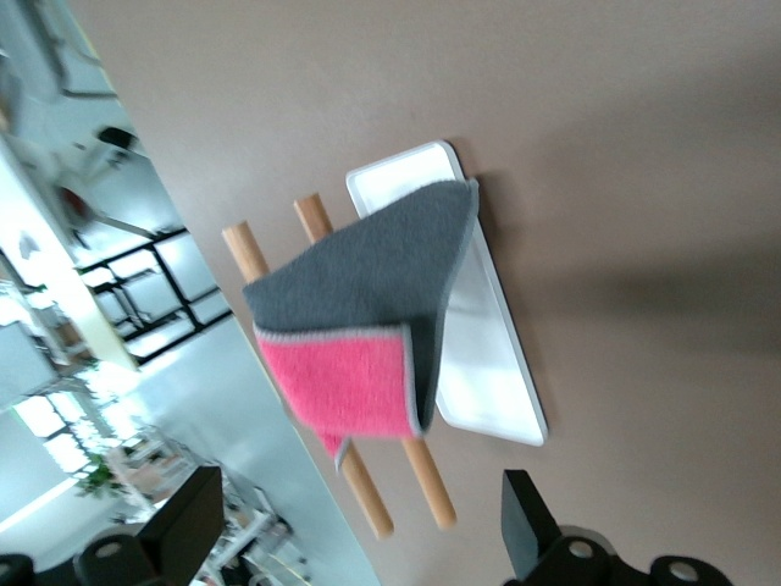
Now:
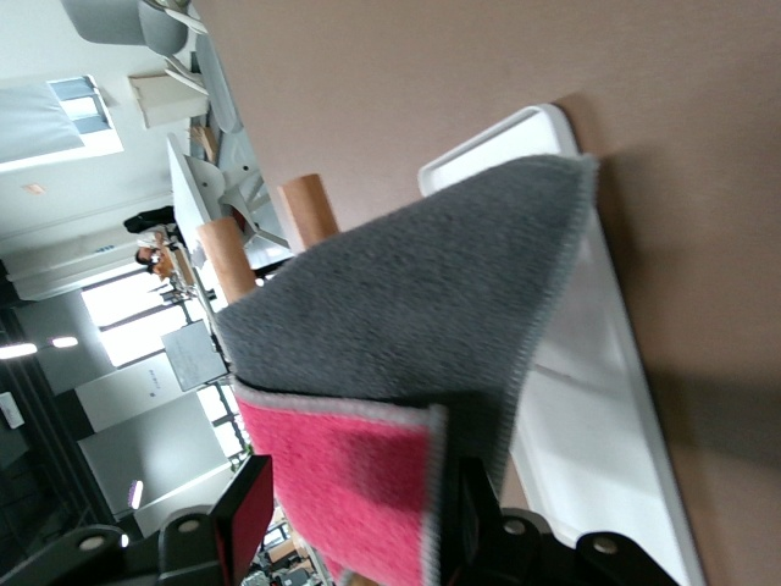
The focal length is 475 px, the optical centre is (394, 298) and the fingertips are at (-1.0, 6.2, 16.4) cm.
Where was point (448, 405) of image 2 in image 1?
[409, 322]
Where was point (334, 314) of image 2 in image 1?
[341, 278]
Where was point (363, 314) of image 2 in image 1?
[358, 277]
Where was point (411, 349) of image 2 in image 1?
[385, 294]
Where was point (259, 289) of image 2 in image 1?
[287, 268]
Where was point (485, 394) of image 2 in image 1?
[426, 314]
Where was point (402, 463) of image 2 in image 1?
[389, 357]
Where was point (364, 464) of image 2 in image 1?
[364, 364]
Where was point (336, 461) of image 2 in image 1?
[344, 367]
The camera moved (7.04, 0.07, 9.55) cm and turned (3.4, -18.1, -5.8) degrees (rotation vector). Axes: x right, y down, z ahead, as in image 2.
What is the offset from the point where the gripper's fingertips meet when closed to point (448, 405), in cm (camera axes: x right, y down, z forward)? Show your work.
In image 1: (409, 322)
Lens distortion: small
With the camera's turn undone = (409, 322) rotated by (-3.4, 18.1, 5.8) degrees = (562, 362)
Parallax in x = 562 - 448 = 114 px
Pixels from centre = 562 - 394 = 168 px
Depth = (focal length · move right - pixels from centre · move ahead) / parallax = (475 · 7.04 - 168 · 9.55) / 114 = (3344 - 1604.4) / 114 = 1739.6 / 114 = 15.3 cm
Right of the camera = (x - centre x) · depth / focal length = (448 - 394) · 15.3 / 475 = 1.7 cm
Down from the camera = (y - centre y) · depth / focal length = (405 - 298) · 15.3 / 475 = 3.4 cm
From the fingertips = (right, down, depth) - fingertips = (1.7, 3.4, 15.3) - (-1.0, 6.2, 16.4) = (2.7, -2.8, -1.1) cm
Between the fingers? no
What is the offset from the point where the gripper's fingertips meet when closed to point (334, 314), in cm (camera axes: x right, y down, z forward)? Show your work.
In image 1: (341, 278)
Lens distortion: small
With the camera's turn undone = (341, 278) rotated by (-3.4, 18.1, 5.8) degrees = (493, 309)
Parallax in x = 493 - 334 = 159 px
Pixels from centre = 493 - 394 = 99 px
Depth = (focal length · move right - pixels from centre · move ahead) / parallax = (475 · 7.04 - 99 · 9.55) / 159 = (3344 - 945.45) / 159 = 2398.55 / 159 = 15.1 cm
Right of the camera = (x - centre x) · depth / focal length = (334 - 394) · 15.1 / 475 = -1.9 cm
Down from the camera = (y - centre y) · depth / focal length = (314 - 298) · 15.1 / 475 = 0.5 cm
From the fingertips = (right, down, depth) - fingertips = (-1.9, 0.5, 15.1) - (-1.0, 6.2, 16.4) = (-0.9, -5.7, -1.3) cm
Between the fingers? no
